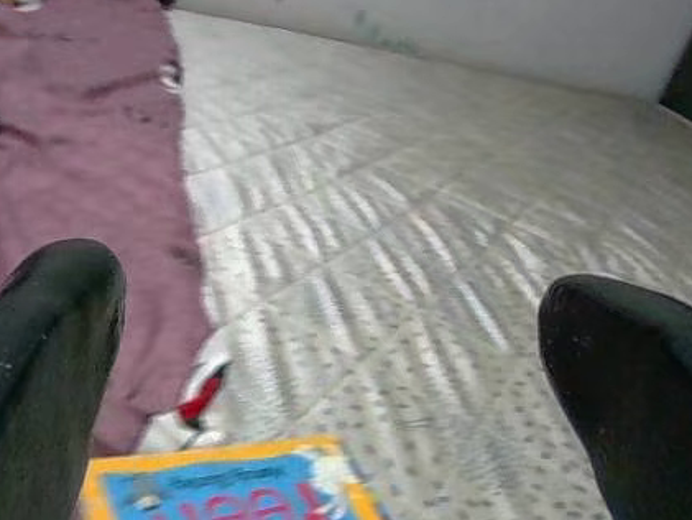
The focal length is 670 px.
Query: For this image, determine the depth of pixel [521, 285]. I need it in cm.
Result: Maybe 68.2 centimetres.
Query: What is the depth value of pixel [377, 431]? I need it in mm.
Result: 446 millimetres, roughly.
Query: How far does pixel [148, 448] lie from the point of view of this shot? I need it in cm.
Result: Its depth is about 35.3 centimetres.
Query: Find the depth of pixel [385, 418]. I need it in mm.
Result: Pixel [385, 418] sits about 459 millimetres away.
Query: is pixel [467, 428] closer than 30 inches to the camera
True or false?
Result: true
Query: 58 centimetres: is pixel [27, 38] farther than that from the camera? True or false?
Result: true
